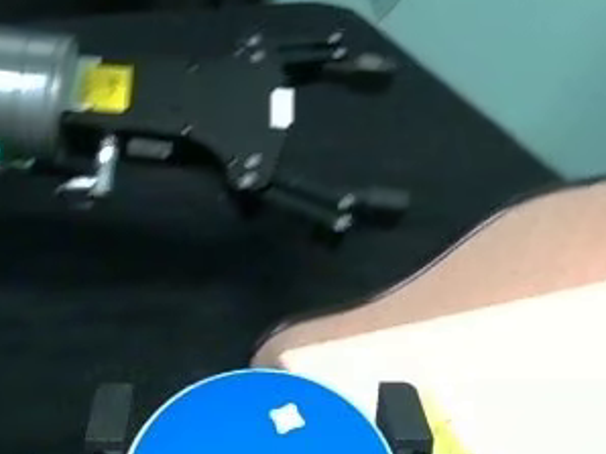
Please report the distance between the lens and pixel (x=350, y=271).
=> Approximately 483 millimeters.
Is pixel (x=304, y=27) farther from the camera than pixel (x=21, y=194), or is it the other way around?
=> Pixel (x=304, y=27).
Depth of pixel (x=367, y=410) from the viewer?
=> Approximately 287 millimeters.
